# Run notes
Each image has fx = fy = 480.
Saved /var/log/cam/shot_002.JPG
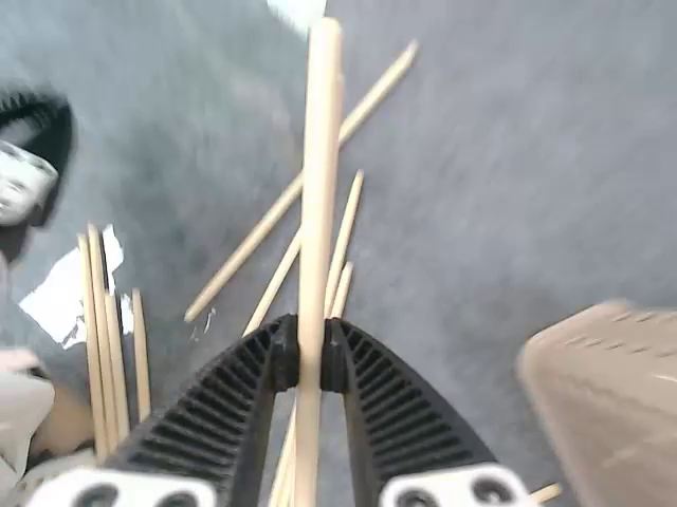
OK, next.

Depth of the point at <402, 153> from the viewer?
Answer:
10.9 inches
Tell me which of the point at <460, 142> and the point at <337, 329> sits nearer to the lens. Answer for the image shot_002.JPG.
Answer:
the point at <337, 329>
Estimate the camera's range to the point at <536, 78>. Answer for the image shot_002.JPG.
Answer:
11.0 inches
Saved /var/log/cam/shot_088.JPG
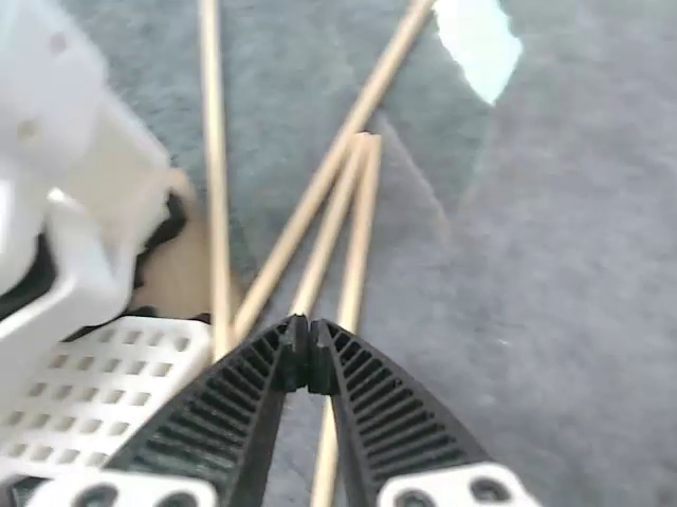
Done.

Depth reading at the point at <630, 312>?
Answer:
6.3 inches
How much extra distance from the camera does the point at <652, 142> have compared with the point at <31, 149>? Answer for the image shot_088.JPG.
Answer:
3.1 inches
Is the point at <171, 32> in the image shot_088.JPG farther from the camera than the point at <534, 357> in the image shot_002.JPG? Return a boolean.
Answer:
false
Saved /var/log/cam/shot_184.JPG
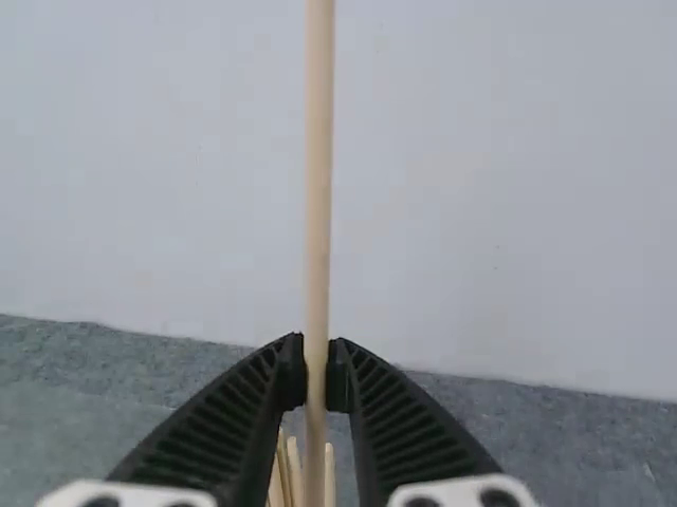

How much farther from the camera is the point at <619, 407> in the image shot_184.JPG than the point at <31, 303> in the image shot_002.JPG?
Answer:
6.6 inches
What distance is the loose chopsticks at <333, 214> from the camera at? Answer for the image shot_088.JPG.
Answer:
7.0 inches
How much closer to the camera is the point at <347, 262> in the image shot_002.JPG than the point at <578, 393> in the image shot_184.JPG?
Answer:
6.8 inches
